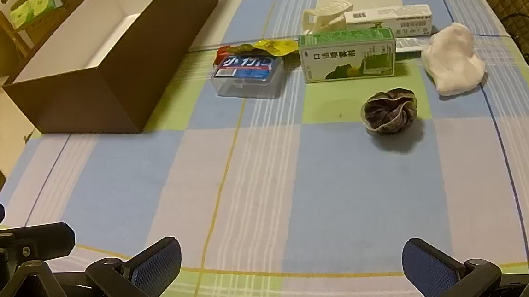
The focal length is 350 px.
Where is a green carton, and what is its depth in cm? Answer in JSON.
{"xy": [348, 53], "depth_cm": 38.9}
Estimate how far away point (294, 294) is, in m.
0.273
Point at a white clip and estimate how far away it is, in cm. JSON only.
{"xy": [326, 12], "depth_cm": 44.4}
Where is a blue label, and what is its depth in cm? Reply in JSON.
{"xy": [248, 74], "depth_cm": 41.1}
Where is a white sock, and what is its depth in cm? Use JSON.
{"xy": [453, 58], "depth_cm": 36.4}
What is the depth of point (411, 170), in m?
0.325
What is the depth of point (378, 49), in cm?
38.0
